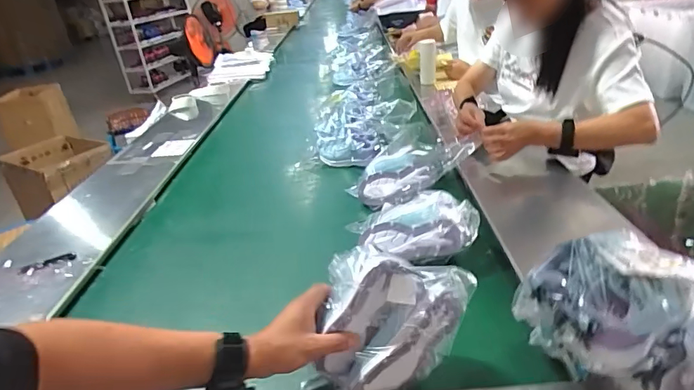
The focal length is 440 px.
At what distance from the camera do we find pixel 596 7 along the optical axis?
42.60 inches

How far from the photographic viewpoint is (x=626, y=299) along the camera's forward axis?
1.573 ft

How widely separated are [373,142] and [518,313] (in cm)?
71.6

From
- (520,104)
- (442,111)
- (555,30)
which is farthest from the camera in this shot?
(442,111)

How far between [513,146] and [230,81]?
1651 millimetres

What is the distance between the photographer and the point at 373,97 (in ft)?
5.40

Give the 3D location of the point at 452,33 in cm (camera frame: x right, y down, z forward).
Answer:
(49.9, -76.4, 208.4)

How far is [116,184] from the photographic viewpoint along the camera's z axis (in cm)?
119.8

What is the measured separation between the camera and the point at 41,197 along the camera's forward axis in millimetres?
2072

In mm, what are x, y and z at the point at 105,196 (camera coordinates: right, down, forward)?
(-622, 3, 1139)

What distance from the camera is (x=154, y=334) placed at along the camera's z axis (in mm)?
480

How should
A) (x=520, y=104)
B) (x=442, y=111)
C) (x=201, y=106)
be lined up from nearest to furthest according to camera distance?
(x=520, y=104), (x=442, y=111), (x=201, y=106)

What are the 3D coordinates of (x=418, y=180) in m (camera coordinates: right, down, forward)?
(0.165, -0.033, 1.021)

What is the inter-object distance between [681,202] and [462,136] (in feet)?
1.90

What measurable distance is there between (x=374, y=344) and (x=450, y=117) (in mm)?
1154

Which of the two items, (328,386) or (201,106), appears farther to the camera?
(201,106)

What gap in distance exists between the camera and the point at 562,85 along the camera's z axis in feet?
3.72

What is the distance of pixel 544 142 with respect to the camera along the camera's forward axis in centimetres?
104.5

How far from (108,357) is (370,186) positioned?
2.198 ft

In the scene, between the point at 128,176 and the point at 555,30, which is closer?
the point at 555,30

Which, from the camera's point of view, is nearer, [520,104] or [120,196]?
[120,196]

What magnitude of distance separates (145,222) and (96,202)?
153mm

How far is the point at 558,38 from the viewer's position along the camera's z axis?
3.680 ft
